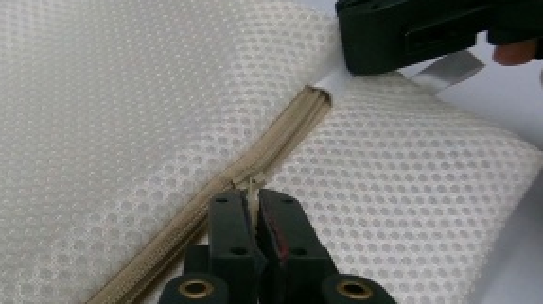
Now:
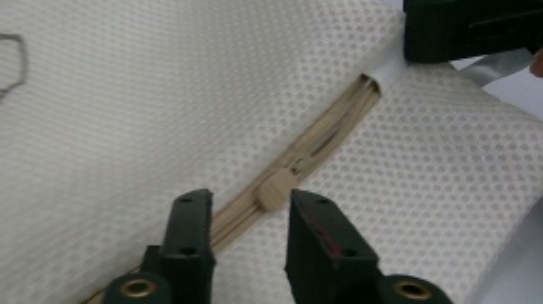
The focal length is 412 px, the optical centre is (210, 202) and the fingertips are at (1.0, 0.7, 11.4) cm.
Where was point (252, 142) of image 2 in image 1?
[198, 154]
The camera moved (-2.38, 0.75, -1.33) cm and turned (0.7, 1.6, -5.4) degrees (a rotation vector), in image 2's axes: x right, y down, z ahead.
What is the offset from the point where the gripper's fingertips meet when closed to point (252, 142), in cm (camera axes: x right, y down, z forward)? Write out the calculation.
Match in image 1: (198, 154)
Lens distortion: small
With the camera's turn undone = (198, 154) rotated by (-0.7, -1.6, 5.4) degrees = (191, 158)
Shift in x = 191 - 252 = -61 px
Pixels from centre = 191 - 210 = -19 px
Depth = (focal length * move right - pixels from centre * move ahead) / shift = (412 * (-2.38) - (-19) * (-1.33)) / (-61) = (-980.56 - 25.27) / (-61) = -1005.83 / (-61) = 16.5 cm
Right of the camera = (x - centre x) * depth / focal length = (252 - 210) * 16.5 / 412 = 1.7 cm
Down from the camera = (y - centre y) * depth / focal length = (142 - 202) * 16.5 / 412 = -2.4 cm
From the fingertips = (right, down, depth) - fingertips = (1.7, -2.4, 16.5) - (1.0, 0.7, 11.4) = (0.7, -3.1, 5.1) cm
Between the fingers? no
